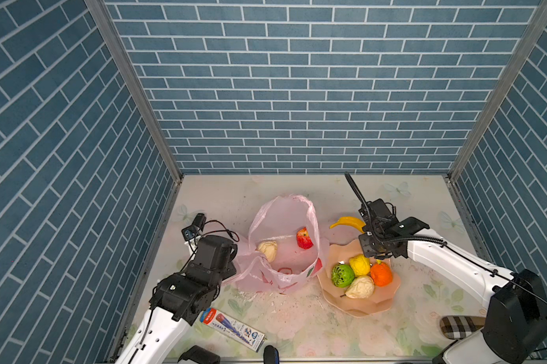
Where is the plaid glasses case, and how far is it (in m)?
(452, 327), 0.811 m
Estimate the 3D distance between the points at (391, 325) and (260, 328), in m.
0.380
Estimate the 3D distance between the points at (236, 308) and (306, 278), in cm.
27.8
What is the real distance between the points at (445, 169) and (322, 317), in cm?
84.4
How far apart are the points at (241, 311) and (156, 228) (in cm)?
50.7
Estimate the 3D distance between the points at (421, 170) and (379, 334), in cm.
73.7
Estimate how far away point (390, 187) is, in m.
1.209
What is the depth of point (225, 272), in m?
0.676
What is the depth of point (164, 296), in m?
0.491
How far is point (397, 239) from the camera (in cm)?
61.3
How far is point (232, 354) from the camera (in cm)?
79.5
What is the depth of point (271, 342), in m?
0.817
